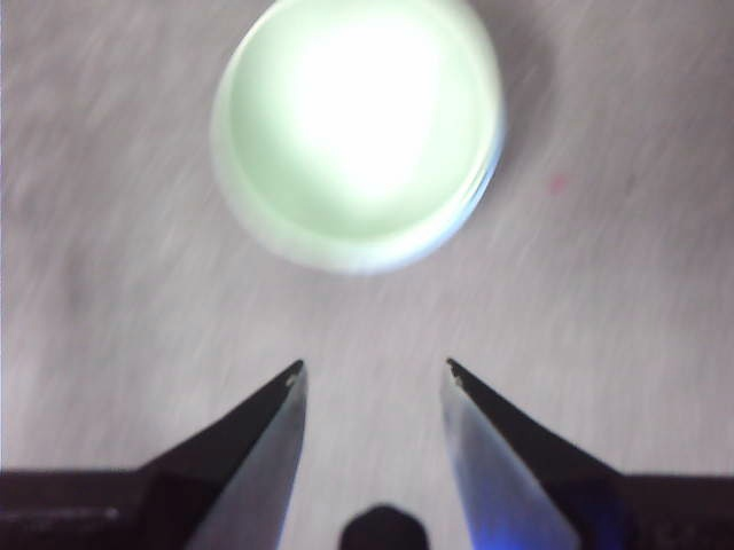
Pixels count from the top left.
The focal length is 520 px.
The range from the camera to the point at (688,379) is 265 mm.
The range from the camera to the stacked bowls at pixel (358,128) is 307 mm.
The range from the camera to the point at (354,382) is 320 mm.
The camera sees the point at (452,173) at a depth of 257 mm.
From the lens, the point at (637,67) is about 286 mm away.
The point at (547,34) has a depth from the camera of 303 mm.
